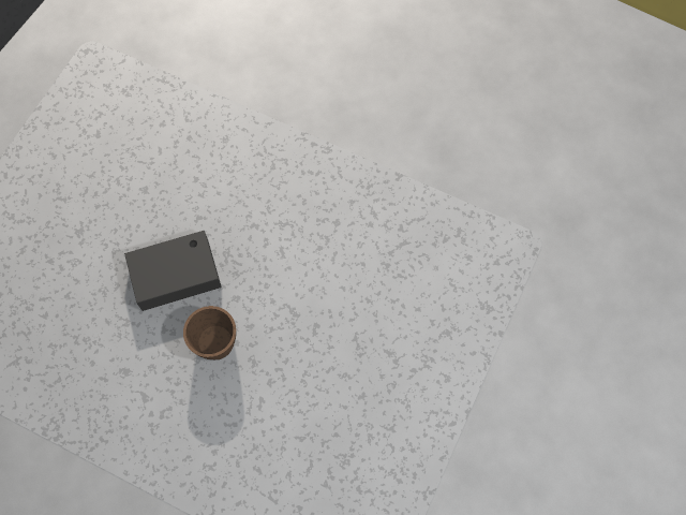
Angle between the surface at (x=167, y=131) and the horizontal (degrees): 0
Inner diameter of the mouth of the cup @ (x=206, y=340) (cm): 4.2
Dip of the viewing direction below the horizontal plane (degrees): 69
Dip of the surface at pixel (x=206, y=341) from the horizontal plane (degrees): 0
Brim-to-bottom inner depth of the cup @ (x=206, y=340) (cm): 3.4
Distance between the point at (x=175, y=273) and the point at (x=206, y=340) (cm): 6.9
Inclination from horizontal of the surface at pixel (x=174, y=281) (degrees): 0
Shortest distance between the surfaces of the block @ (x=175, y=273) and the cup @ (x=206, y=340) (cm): 2.9
